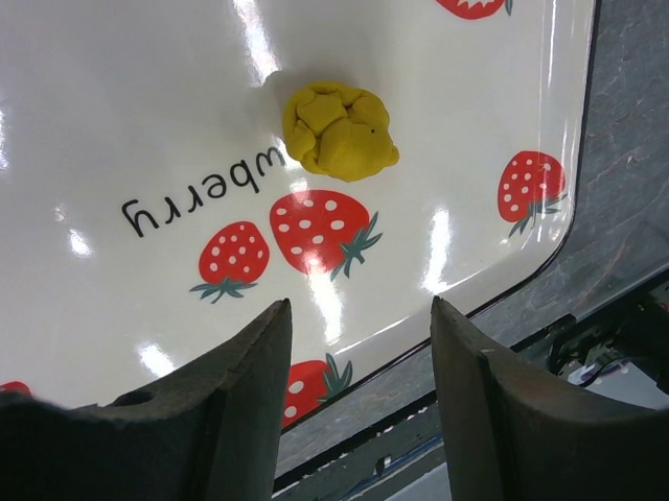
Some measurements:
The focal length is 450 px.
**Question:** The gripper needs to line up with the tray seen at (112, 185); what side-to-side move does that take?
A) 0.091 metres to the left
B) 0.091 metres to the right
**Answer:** A) 0.091 metres to the left

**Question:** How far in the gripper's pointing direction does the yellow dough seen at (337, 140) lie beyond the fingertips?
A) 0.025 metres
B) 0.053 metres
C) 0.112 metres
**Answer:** B) 0.053 metres

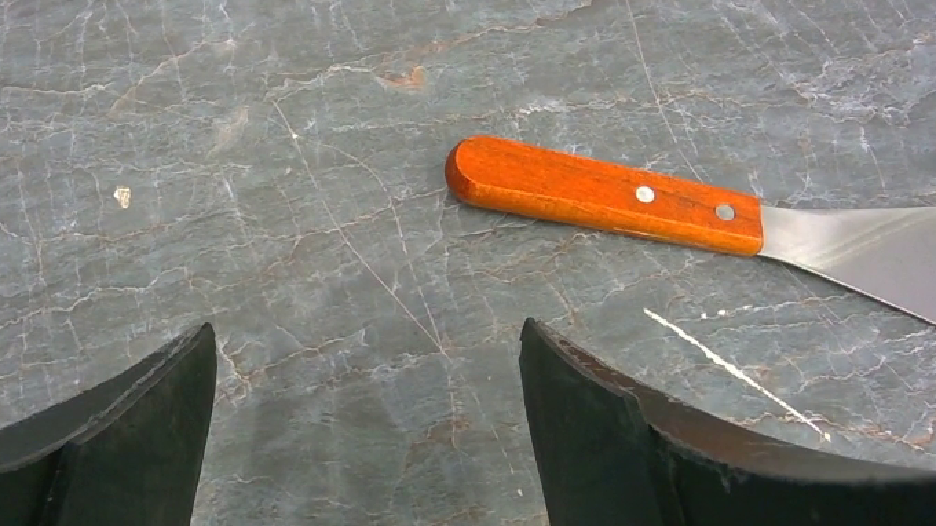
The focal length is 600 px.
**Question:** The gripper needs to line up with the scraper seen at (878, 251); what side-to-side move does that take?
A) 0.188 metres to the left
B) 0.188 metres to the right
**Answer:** B) 0.188 metres to the right

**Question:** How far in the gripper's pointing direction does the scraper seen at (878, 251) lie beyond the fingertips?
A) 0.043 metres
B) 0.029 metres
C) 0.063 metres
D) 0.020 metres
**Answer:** C) 0.063 metres

